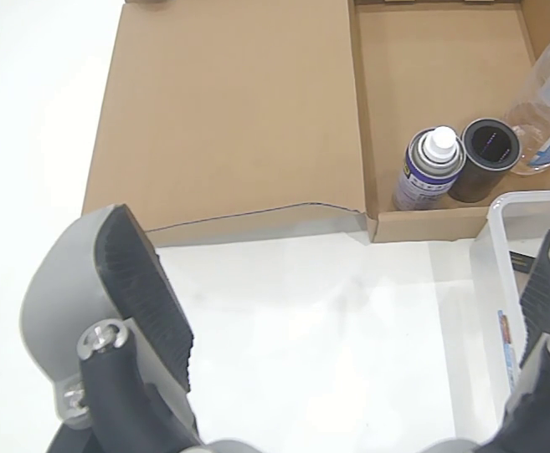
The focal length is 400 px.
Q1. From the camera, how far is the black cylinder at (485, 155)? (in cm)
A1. about 32.2 centimeters

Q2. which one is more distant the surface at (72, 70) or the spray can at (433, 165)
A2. the surface at (72, 70)

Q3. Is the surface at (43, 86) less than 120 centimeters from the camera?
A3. yes

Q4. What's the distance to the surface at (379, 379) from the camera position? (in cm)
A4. about 32.9 centimeters

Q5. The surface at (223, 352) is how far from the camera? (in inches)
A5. about 14.0 inches

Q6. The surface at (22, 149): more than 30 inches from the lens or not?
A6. no

